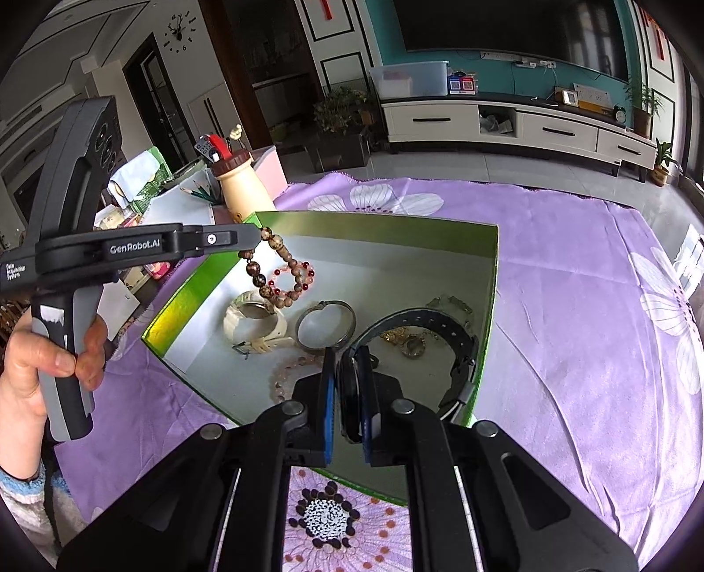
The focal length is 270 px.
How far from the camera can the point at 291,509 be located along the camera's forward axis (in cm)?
14.4

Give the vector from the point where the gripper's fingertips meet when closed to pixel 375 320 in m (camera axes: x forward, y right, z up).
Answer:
(0.116, 0.024, 0.005)

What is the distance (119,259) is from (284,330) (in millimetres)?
178

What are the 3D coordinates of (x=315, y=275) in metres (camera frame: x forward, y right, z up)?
(0.309, -0.038, 0.012)

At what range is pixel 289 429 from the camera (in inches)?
2.77

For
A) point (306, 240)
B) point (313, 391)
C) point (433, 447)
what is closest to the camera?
point (433, 447)

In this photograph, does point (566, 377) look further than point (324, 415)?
Yes

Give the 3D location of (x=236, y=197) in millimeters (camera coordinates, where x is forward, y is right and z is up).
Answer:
(355, -161, 128)

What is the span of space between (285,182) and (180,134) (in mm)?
3601

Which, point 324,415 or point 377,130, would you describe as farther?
point 377,130

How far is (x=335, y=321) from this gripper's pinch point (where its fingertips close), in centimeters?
12.7

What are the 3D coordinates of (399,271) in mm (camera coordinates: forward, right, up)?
(276, 52, 15)

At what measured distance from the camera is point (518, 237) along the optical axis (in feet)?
0.910

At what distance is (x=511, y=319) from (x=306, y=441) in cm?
21.3

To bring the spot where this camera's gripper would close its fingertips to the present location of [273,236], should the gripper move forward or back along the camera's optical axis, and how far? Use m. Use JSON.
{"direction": "forward", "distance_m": 0.066}

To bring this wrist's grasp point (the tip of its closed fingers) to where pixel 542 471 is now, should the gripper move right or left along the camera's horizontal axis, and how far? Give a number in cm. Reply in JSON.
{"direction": "right", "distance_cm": 5.0}

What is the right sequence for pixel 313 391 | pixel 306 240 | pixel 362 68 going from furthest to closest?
pixel 362 68 → pixel 306 240 → pixel 313 391

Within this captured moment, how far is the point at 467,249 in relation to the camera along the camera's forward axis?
0.219m

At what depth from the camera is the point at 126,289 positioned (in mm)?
358

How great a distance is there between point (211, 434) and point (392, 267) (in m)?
0.240

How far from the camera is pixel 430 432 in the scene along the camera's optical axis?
6.6cm

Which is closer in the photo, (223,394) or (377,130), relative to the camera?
(223,394)

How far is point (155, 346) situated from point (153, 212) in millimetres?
327

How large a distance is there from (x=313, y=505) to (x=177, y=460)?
0.474 ft

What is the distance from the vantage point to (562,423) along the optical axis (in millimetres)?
134

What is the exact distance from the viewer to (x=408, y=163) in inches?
59.98

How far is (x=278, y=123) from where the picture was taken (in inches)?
106.62
